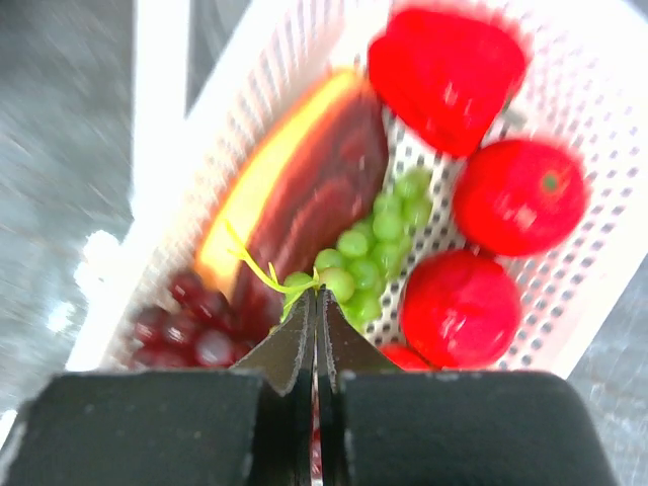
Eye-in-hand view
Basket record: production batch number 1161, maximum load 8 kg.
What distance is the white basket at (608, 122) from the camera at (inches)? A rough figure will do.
Its depth is about 9 inches.
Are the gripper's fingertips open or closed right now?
The gripper looks closed, with its two dark tips meeting.
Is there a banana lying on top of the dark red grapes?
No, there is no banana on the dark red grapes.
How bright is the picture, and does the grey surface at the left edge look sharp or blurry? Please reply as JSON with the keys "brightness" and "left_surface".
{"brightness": "very bright", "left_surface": "blurry"}
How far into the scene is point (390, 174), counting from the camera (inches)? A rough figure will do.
Approximately 11 inches.
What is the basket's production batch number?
Batch number 1161
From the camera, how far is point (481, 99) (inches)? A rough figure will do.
Depth: 8 inches.
